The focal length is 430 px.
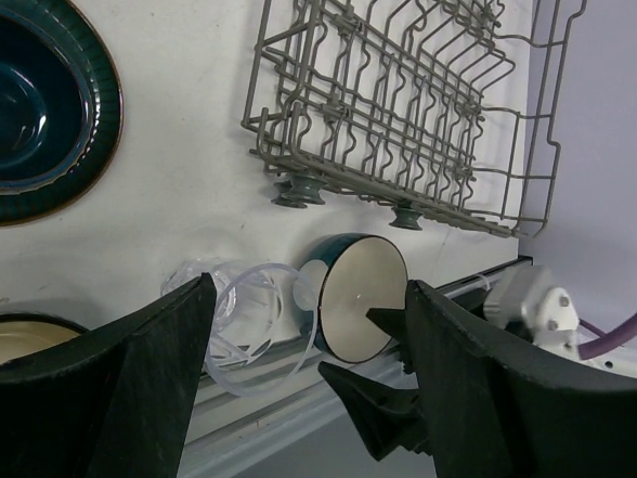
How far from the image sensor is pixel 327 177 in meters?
0.292

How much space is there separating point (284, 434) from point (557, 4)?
2.359 feet

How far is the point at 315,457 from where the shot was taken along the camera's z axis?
43.3 cm

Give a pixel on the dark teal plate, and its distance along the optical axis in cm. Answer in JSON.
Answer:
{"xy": [35, 98], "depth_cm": 23.8}

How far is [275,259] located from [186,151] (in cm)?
12.0

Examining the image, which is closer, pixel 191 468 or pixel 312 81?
pixel 191 468

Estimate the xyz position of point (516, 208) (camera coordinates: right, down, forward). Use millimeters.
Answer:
(327, -50, 692)

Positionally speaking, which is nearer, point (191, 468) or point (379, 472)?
point (191, 468)

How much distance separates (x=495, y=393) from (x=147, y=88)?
0.944 feet

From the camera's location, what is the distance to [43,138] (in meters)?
0.241

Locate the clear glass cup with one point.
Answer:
(241,309)

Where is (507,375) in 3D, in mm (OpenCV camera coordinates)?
(31, 22, 68)

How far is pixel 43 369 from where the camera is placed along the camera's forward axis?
0.072m

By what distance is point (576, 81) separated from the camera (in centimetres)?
66.0

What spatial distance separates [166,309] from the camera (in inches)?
4.37

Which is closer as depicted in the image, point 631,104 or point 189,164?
point 189,164

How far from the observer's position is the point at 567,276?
0.716 meters

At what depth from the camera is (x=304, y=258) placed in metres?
0.396

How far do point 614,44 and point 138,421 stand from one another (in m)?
0.785
